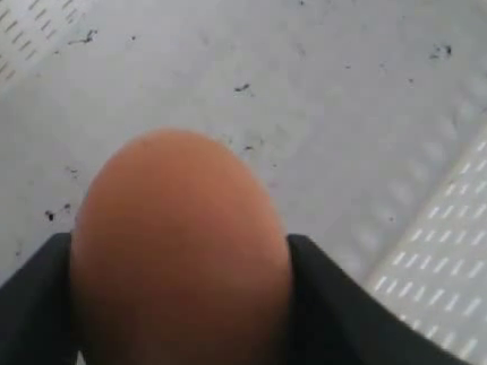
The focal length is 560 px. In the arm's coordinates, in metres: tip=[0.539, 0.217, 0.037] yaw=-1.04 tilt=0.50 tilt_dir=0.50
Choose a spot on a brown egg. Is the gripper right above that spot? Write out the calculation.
Brown egg: pixel (179, 267)
Going straight down, the gripper lands at: (183, 277)
Error right in the image: about -0.001 m
Error up in the image: about 0.005 m
Image right, in the arm's axes = (cos(yaw), sin(yaw)) = (cos(-1.04), sin(-1.04)) = (0.506, -0.862)
Image up, in the arm's axes = (-sin(yaw), cos(yaw)) = (0.862, 0.506)
Move = error right * image right + error up * image up = -0.001 * (0.506, -0.862) + 0.005 * (0.862, 0.506) = (0.004, 0.003) m
Target = tip + move = (0.539, 0.217) + (0.004, 0.003) = (0.543, 0.220) m
Distance to move = sqrt(0.004^2 + 0.003^2) = 0.005 m
Lined up (within 0.02 m)? 0.005 < 0.02, so yes
